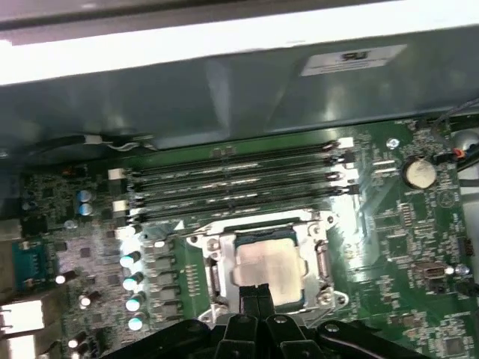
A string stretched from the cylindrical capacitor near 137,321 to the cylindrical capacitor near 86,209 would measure 3.2in.
